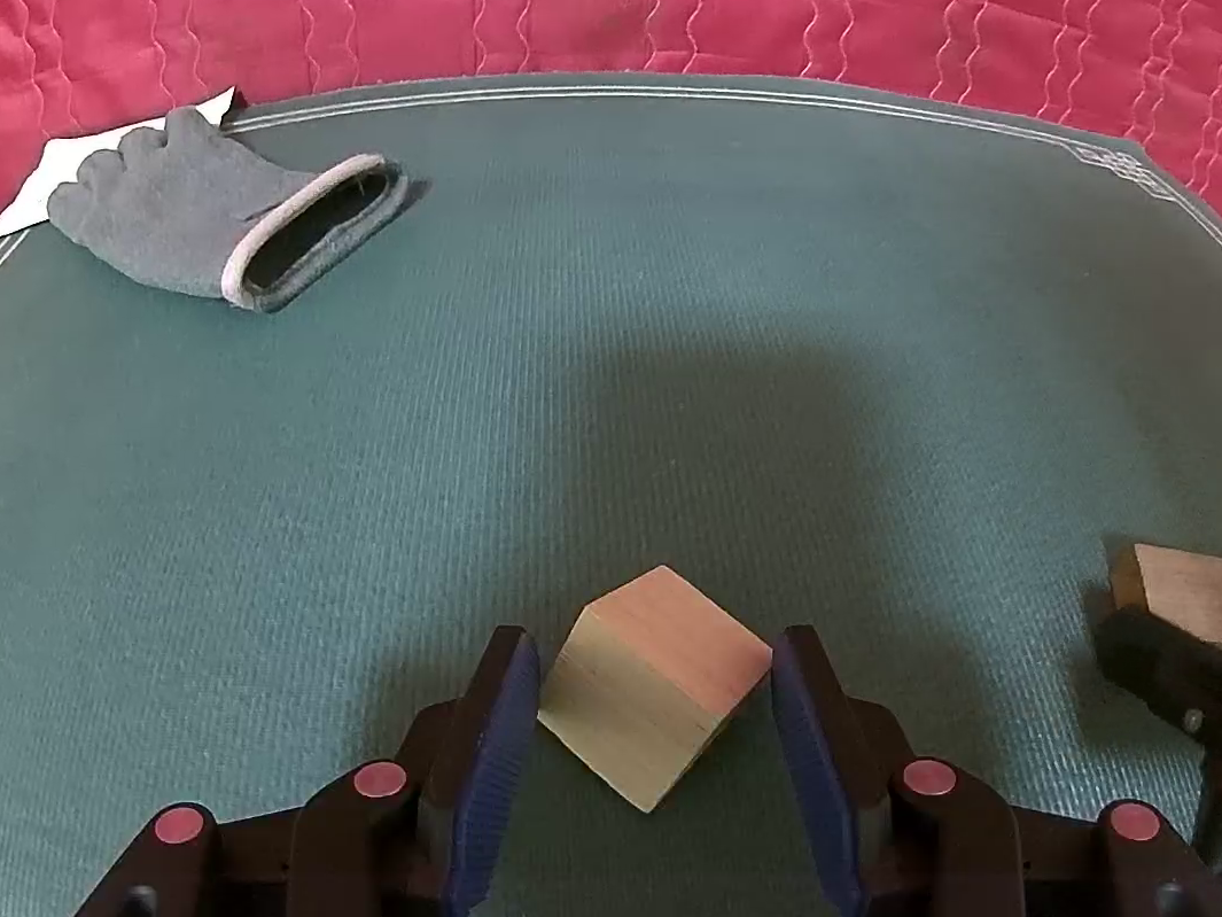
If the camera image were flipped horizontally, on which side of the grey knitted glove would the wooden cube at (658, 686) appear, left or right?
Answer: left
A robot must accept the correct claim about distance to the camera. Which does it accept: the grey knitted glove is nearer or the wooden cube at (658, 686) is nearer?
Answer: the wooden cube is nearer
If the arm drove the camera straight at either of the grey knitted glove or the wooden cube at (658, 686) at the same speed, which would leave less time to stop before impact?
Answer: the wooden cube
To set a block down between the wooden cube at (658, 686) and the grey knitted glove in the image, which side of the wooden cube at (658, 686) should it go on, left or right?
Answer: left
